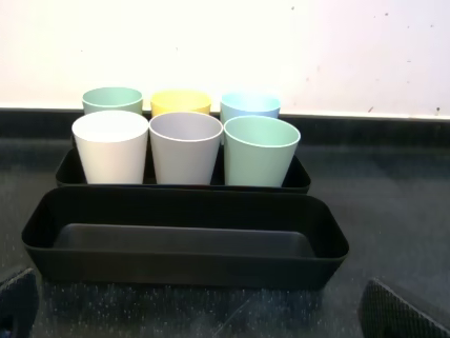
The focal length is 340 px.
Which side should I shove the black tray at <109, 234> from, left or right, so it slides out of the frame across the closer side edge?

right

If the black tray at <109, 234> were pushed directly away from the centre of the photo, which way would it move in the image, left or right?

left

